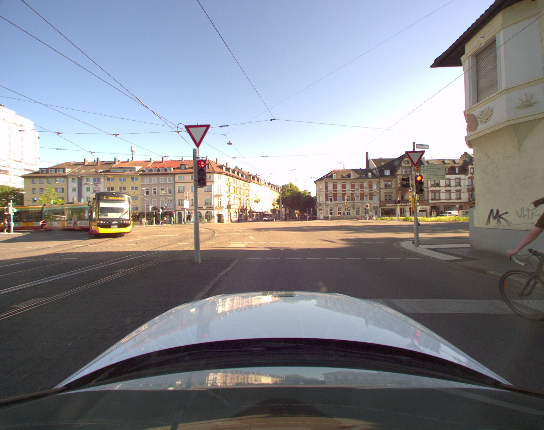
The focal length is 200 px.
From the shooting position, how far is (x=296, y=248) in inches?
355

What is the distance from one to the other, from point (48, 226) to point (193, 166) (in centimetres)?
3367

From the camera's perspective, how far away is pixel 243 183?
72347 mm

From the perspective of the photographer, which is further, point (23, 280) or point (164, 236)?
point (164, 236)

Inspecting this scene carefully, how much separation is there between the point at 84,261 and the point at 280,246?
7.09 metres

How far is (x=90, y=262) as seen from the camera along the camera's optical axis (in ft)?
21.7

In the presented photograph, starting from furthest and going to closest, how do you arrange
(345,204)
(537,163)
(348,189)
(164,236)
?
(348,189)
(345,204)
(164,236)
(537,163)

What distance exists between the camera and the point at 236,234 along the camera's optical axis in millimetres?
15807

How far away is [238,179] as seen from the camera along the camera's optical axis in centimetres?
6856

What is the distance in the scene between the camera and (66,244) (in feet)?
38.7

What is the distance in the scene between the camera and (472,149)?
7.46 m

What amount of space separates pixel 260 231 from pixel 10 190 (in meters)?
101

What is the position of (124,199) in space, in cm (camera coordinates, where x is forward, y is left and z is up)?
(1593, 1184, 110)

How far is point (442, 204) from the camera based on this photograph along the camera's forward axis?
5686cm

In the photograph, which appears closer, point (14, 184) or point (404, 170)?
point (404, 170)

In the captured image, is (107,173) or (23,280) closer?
(23,280)

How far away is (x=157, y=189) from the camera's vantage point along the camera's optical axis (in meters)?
58.4

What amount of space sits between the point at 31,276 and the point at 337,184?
58273 mm

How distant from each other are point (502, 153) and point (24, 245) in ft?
76.6

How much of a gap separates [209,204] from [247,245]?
5208cm

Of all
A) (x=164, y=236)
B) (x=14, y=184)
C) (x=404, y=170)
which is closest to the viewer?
(x=164, y=236)

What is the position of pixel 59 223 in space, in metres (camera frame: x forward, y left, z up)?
(25.42, 27.06, -1.19)

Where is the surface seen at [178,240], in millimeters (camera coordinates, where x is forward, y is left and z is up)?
(12640, 6013, -1613)
